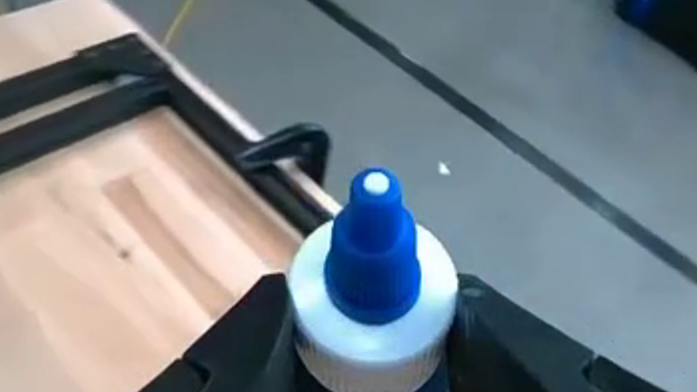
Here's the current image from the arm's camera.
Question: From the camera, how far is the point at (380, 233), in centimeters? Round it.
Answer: 8 centimeters.

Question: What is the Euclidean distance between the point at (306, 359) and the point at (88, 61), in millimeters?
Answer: 502 millimeters.

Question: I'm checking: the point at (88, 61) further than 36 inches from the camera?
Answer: No.

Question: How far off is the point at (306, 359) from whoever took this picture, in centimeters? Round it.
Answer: 10 centimeters.

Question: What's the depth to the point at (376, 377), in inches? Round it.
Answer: 4 inches.

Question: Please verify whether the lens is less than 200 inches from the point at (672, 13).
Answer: Yes.

